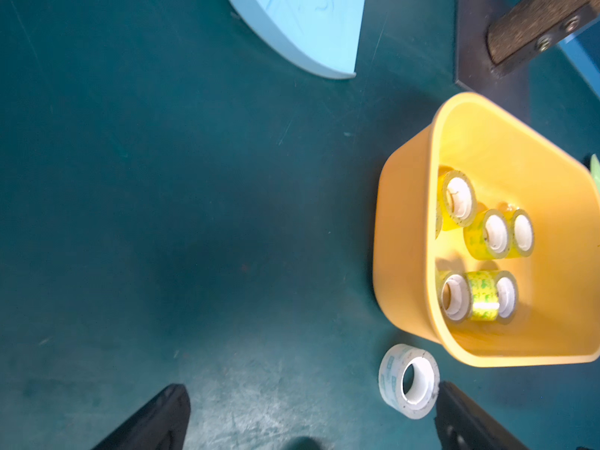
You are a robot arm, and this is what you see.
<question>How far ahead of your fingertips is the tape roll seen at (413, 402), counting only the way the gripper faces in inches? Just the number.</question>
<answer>2.1</answer>
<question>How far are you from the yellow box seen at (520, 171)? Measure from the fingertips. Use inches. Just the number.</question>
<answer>10.1</answer>
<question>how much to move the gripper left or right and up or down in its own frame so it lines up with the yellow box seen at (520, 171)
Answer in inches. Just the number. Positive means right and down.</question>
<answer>[7.5, -1.5]</answer>
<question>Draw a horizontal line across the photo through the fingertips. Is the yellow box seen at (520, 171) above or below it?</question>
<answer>above</answer>
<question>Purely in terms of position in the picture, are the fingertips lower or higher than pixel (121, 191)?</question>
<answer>lower</answer>
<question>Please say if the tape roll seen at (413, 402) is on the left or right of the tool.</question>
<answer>right</answer>
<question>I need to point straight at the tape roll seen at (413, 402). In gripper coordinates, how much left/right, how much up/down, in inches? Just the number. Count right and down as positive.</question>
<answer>[2.9, 3.8]</answer>
